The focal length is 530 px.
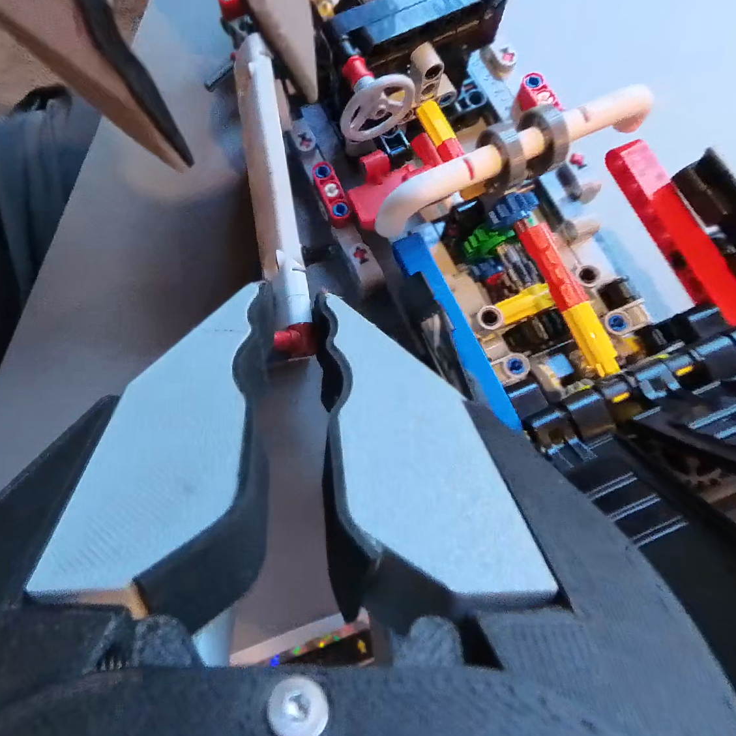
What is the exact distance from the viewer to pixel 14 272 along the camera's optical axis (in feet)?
0.97

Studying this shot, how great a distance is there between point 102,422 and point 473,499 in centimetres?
6.1

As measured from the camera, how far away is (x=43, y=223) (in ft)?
1.00

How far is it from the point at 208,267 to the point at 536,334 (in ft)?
0.39

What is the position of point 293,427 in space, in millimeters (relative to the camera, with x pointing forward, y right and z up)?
(183, -27, -21)

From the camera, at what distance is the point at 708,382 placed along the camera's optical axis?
0.455 ft

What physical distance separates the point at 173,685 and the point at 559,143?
0.14m

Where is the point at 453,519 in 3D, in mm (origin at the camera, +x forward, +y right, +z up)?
(77, 11, -21)

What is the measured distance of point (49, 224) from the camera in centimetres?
30.8

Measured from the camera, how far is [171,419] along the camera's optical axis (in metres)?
0.09

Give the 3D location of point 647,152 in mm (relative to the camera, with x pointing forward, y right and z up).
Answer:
(149, 72, 58)

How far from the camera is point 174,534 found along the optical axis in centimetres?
6.8

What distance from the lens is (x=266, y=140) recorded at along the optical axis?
14.7 centimetres

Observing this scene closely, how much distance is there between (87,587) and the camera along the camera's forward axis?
2.39 inches

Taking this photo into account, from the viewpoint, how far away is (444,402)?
0.10 m

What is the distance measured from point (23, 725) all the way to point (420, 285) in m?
0.12
